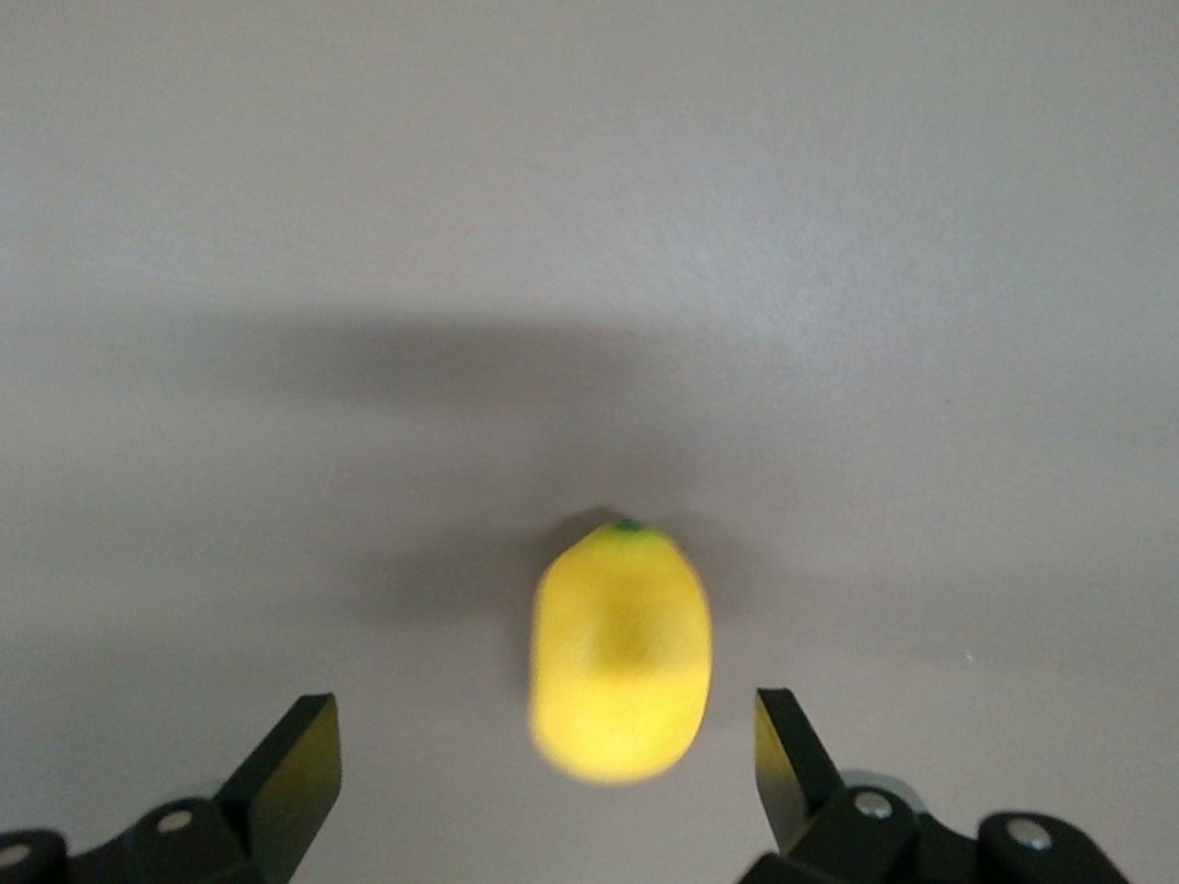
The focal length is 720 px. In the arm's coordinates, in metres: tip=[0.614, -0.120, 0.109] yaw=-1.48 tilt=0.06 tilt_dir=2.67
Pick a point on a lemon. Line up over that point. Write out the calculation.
Lemon: pixel (623, 649)
Where the gripper would land: (559, 627)
Error right in the image ≈ 0.019 m
Error up in the image ≈ -0.006 m
Image right, in the arm's axes = (cos(yaw), sin(yaw)) = (cos(-1.48), sin(-1.48)) = (0.091, -0.996)
Image up, in the arm's axes = (-sin(yaw), cos(yaw)) = (0.996, 0.091)
Move = error right × image right + error up × image up = 0.019 × (0.091, -0.996) + (-0.006) × (0.996, 0.091) = (-0.004, -0.019) m
Goal = tip + move = (0.614, -0.120) + (-0.004, -0.019) = (0.610, -0.139) m
Length of the move = √((-0.004)² + (-0.019)²) = 0.019 m
Lined up before the move (within 0.02 m)? 0.019 < 0.02, so yes
